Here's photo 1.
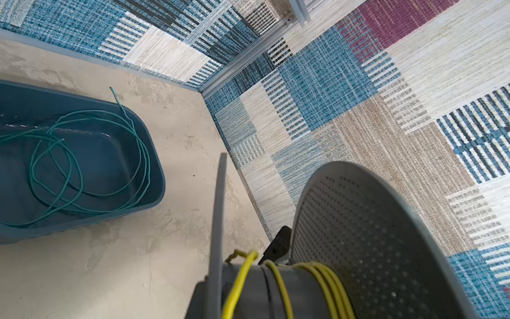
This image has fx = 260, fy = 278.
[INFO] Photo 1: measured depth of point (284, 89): 81.4 cm
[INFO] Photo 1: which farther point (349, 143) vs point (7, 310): Point (349, 143)
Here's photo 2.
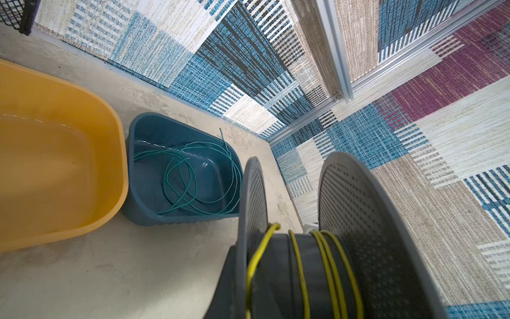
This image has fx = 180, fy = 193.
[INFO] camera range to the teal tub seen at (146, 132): 30.5 cm
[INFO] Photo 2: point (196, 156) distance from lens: 41.0 cm
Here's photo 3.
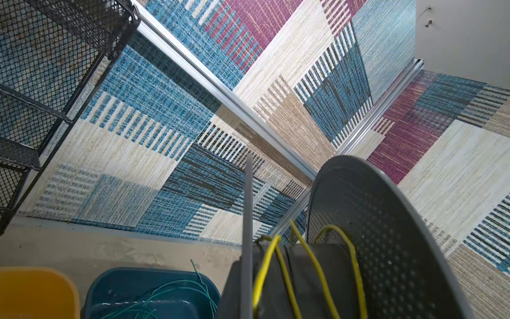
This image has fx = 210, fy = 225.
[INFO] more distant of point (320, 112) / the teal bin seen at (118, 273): Point (320, 112)
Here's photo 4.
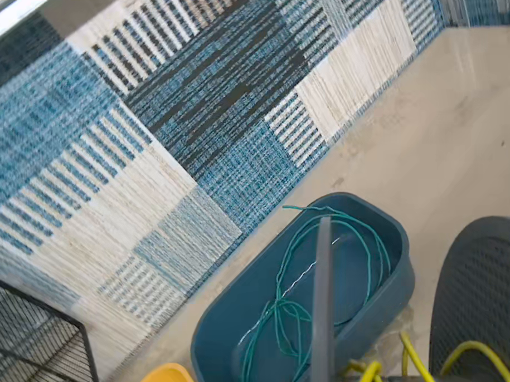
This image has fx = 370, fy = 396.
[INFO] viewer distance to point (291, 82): 61.6 cm
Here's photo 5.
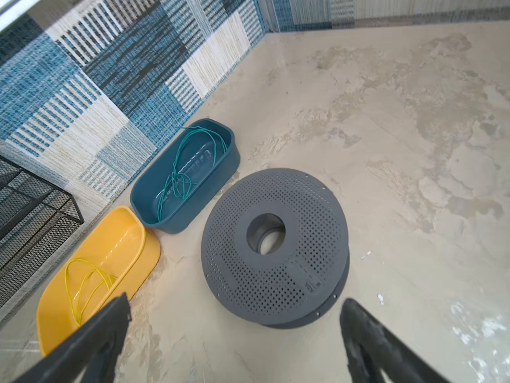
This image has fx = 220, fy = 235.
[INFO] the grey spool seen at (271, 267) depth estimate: 27.4 cm
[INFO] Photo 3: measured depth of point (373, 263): 9.9 cm
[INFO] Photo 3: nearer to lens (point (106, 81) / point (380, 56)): Point (106, 81)
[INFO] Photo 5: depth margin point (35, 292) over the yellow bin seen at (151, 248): 11.7 cm
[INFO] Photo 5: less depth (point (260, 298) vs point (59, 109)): Point (260, 298)
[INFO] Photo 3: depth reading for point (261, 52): 45.9 cm
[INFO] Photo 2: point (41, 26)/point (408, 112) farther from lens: Point (408, 112)
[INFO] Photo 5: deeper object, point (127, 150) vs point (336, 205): Point (127, 150)
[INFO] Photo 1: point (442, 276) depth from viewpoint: 7.6 cm
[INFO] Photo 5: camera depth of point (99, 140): 53.6 cm
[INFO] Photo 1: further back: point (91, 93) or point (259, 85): Point (259, 85)
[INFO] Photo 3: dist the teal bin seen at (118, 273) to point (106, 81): 29.9 cm
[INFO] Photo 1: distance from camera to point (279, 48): 81.1 cm
